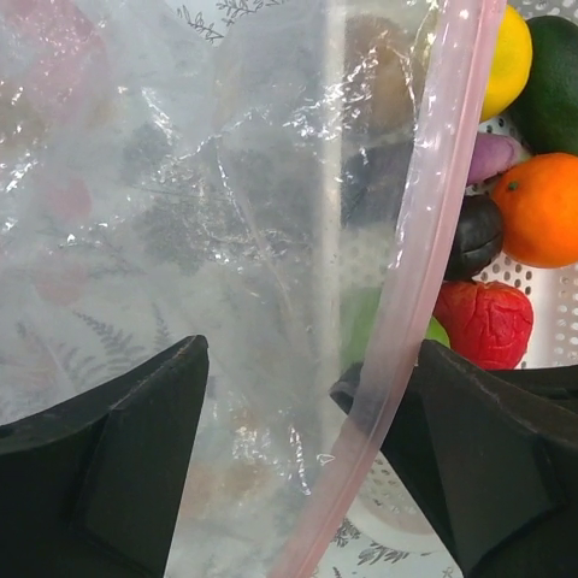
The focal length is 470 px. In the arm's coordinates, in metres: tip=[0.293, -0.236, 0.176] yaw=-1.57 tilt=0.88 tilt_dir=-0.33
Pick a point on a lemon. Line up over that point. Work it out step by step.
Lemon: at (506, 53)
Spot straight below the gripper: (221, 308)
Error right in the image ≈ 0.152 m
Error up in the image ≈ 0.152 m
Image right, in the arm's axes = (cos(yaw), sin(yaw)) = (cos(-1.57), sin(-1.57)) = (0.001, -1.000)
Image up, in the arm's axes = (-sin(yaw), cos(yaw)) = (1.000, 0.001)
Move = error right · image right + error up · image up = 0.152 · (0.001, -1.000) + 0.152 · (1.000, 0.001) = (0.152, -0.152) m
Goal = tip + move = (0.293, -0.236) + (0.152, -0.152) = (0.445, -0.388) m
Length of the move = √(0.152² + (-0.152)²) = 0.215 m
Lined up already (within 0.02 m)? 0.215 ≥ 0.02, so no
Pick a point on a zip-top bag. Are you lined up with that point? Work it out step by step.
Zip-top bag: at (121, 217)
Spot straight below the gripper: (221, 308)
Error right in the image ≈ -0.057 m
Error up in the image ≈ 0.054 m
Image right, in the arm's axes = (cos(yaw), sin(yaw)) = (cos(-1.57), sin(-1.57)) = (0.001, -1.000)
Image up, in the arm's axes = (-sin(yaw), cos(yaw)) = (1.000, 0.001)
Move = error right · image right + error up · image up = -0.057 · (0.001, -1.000) + 0.054 · (1.000, 0.001) = (0.054, 0.057) m
Goal = tip + move = (0.293, -0.236) + (0.054, 0.057) = (0.347, -0.179) m
Length of the move = √(0.054² + 0.057²) = 0.079 m
Lined up (within 0.02 m)? 0.079 ≥ 0.02, so no
